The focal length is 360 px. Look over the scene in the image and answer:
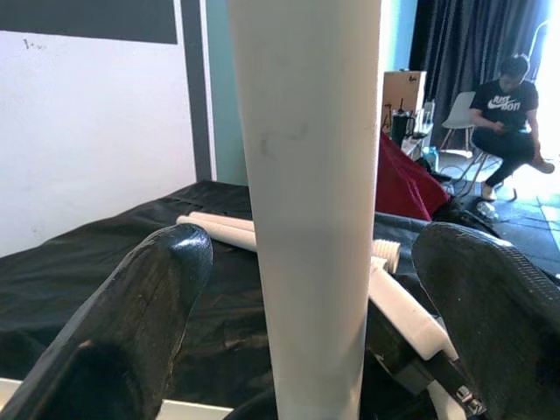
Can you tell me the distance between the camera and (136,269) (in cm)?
7.0

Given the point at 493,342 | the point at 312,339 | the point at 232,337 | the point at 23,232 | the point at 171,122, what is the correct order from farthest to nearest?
the point at 171,122, the point at 23,232, the point at 232,337, the point at 312,339, the point at 493,342

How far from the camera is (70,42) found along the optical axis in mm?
633

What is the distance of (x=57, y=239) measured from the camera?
625mm

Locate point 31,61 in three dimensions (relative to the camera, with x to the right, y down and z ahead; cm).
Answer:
(-41.3, -24.3, 58.4)

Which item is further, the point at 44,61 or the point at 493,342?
the point at 44,61

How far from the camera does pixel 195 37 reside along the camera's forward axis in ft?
2.977

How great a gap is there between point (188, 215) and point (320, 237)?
2.285ft

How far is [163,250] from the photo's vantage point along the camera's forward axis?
0.250ft

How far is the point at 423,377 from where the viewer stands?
120 millimetres

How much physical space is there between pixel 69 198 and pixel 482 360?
29.13 inches

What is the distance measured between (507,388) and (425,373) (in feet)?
0.190

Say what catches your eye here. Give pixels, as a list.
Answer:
- person [507,122]

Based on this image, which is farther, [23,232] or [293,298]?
[23,232]

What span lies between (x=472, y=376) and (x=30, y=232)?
71.1cm

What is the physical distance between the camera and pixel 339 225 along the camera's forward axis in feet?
0.274

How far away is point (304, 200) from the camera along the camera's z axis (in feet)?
0.260

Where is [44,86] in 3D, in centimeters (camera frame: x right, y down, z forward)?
(-40.6, -21.0, 60.5)
